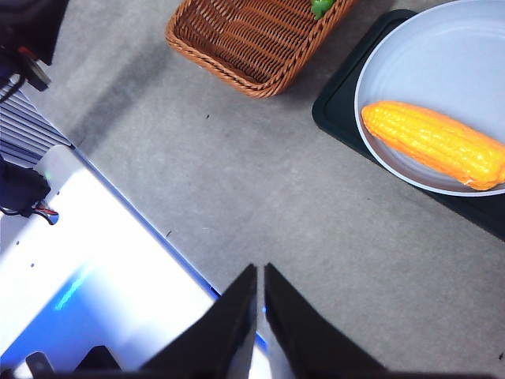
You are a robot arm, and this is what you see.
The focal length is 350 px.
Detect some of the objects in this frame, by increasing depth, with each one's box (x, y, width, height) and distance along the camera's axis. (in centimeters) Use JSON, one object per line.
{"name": "yellow corn cob", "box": [361, 101, 144, 89], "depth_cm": 30.7}
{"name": "gray plate", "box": [355, 0, 150, 197], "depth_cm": 36.5}
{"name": "black tray", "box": [312, 9, 193, 231], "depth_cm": 40.1}
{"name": "brown wicker basket", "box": [166, 0, 190, 98], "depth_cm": 46.4}

